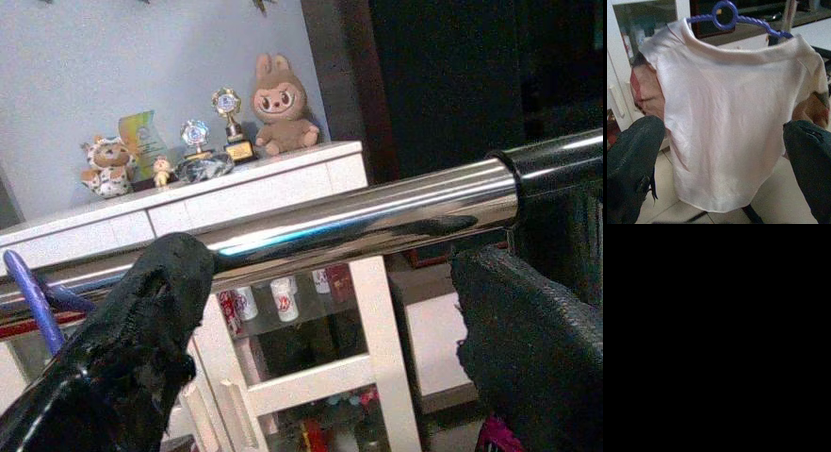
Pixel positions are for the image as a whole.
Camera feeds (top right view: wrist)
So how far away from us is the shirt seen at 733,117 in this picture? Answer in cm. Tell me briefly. I'd estimate 40.0cm.
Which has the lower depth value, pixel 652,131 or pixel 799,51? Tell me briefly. I'd say pixel 652,131.
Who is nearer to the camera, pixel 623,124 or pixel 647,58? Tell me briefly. Pixel 647,58 is closer.
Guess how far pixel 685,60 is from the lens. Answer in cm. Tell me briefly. Its depth is about 35.2cm.
